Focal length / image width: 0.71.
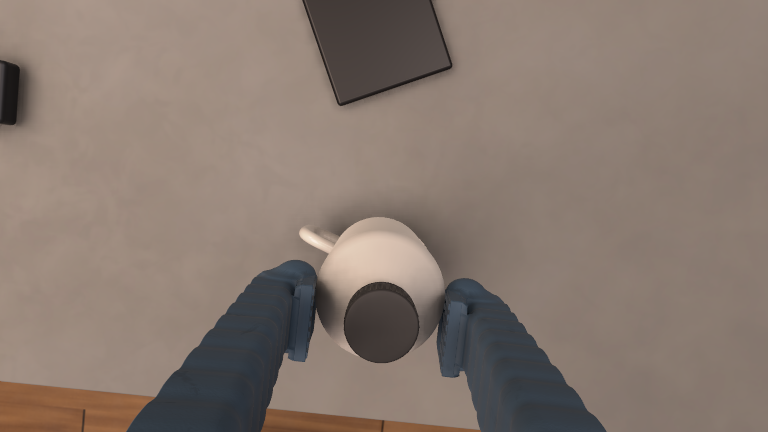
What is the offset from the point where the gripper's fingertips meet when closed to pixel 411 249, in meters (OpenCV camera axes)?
(0.018, -0.037, -0.016)

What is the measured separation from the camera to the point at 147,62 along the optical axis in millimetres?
543

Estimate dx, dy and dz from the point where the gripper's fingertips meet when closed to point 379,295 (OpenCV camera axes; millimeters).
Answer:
(2, -21, -69)

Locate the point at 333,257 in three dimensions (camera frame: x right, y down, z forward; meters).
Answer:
(-0.026, 0.022, 0.285)

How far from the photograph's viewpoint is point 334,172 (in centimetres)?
55.2

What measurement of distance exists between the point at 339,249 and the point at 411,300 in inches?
2.43

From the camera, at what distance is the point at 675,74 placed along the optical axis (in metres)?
0.55

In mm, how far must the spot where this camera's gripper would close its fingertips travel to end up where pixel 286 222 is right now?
277

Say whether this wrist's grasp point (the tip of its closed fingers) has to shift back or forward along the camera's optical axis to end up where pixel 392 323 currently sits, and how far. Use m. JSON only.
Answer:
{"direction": "back", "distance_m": 0.068}

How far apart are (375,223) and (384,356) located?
0.403 ft

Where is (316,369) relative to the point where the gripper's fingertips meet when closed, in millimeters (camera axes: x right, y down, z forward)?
(-66, 103, 265)

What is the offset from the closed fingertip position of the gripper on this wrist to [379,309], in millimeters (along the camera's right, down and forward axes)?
(2, -15, -69)

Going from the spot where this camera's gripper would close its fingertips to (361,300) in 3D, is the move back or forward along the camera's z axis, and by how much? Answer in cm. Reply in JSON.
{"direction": "back", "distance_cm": 6.9}

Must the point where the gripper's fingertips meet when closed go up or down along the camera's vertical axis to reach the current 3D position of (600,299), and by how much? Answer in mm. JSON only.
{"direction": "down", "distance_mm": 31}

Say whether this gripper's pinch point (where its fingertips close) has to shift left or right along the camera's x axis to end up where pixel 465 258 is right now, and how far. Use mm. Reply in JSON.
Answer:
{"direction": "right", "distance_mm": 86}

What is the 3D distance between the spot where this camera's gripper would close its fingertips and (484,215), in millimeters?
283

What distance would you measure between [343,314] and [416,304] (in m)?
0.04

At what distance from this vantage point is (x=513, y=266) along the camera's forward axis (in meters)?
0.56

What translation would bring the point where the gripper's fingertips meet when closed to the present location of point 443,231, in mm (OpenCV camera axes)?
(64, -38, 258)

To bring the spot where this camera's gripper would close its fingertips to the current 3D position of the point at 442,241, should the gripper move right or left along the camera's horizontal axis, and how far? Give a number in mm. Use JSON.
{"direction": "right", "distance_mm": 63}
